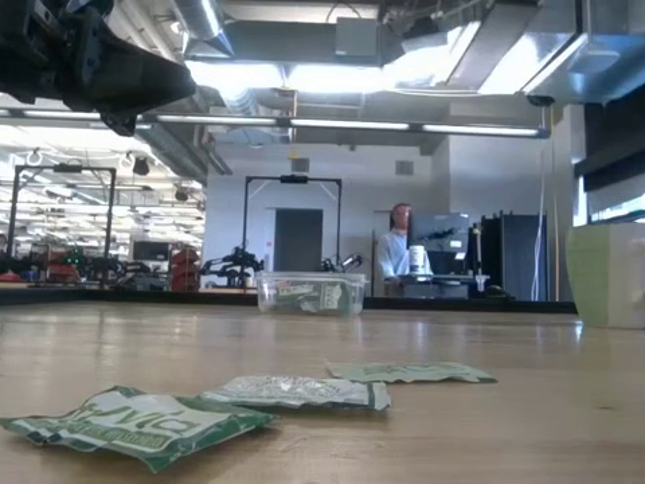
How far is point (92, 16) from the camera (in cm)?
31.7
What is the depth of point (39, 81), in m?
0.338
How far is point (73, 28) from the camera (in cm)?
31.4
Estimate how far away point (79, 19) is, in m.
0.316
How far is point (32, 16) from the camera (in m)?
0.267
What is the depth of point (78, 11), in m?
0.357
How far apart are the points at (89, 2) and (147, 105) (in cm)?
9.3
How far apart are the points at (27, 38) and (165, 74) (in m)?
0.097
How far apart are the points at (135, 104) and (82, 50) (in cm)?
6.3
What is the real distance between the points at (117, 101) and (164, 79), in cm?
5.9
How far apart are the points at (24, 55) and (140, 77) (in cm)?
7.8
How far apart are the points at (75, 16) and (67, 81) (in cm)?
5.9
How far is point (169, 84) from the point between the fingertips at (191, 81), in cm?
2.0
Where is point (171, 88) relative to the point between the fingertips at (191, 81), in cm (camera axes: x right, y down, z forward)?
-2.0, 0.3, 0.8
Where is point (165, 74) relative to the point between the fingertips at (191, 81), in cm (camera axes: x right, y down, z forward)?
-1.4, 0.1, -1.9
